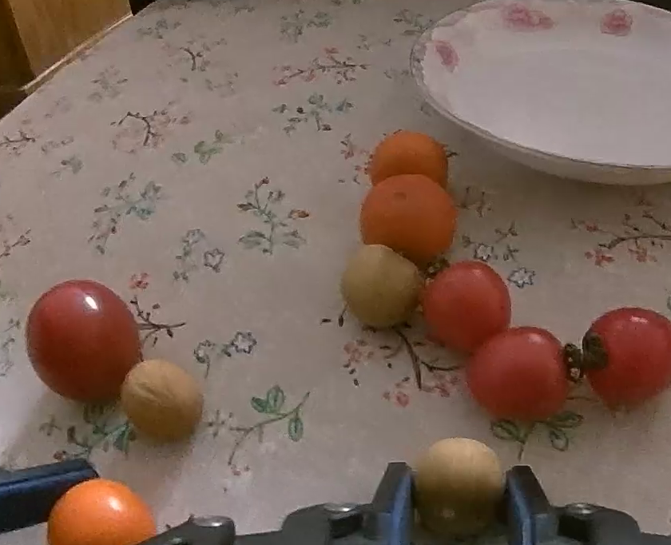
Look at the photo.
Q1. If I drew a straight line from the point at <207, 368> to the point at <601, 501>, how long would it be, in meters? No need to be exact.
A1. The distance is about 0.14 m.

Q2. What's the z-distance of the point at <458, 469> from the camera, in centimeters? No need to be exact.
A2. 13 cm, roughly.

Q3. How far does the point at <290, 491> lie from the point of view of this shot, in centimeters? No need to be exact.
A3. Roughly 17 cm.

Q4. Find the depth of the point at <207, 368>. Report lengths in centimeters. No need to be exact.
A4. 21 cm from the camera.

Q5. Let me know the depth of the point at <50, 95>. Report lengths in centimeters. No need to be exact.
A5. Depth: 40 cm.

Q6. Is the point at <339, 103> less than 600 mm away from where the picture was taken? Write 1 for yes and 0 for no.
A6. 1

